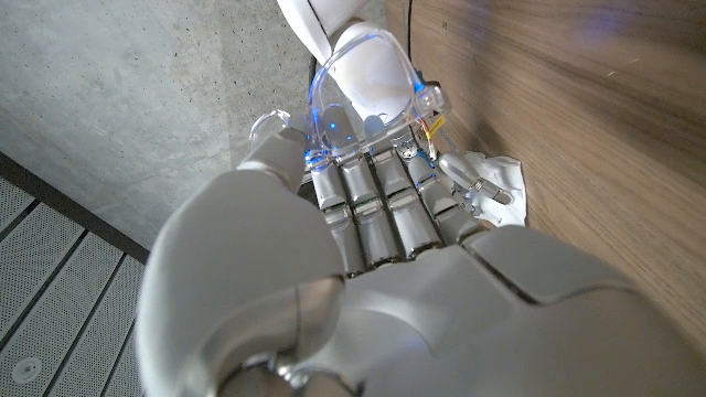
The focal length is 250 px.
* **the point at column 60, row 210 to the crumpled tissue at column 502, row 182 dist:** 168 cm
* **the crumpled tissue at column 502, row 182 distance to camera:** 38 cm
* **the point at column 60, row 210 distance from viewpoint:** 109 cm
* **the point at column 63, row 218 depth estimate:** 109 cm
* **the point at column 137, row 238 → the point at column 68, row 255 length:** 28 cm
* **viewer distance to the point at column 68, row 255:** 107 cm
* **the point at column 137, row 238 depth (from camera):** 135 cm
